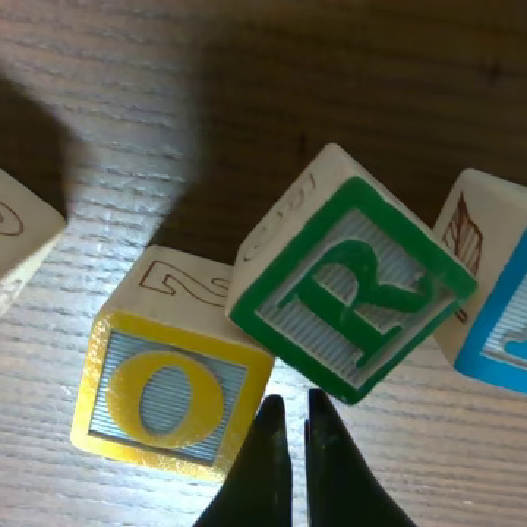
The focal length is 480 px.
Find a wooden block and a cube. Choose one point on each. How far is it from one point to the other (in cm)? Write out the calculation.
Wooden block: at (177, 371), depth ~ 7.8 cm
Cube: at (350, 283), depth ~ 7.2 cm
Offset in the image plane ~ 3.1 cm
Depth offset = 7.8 - 7.2 = 0.6 cm
Straight-line distance = sqrt(offset in the image plane**2 + depth offset**2) = sqrt(3.1**2 + 0.6**2) = 3.2 cm
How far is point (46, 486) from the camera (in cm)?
12.6
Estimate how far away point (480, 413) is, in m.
0.118
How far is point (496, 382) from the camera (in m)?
0.078
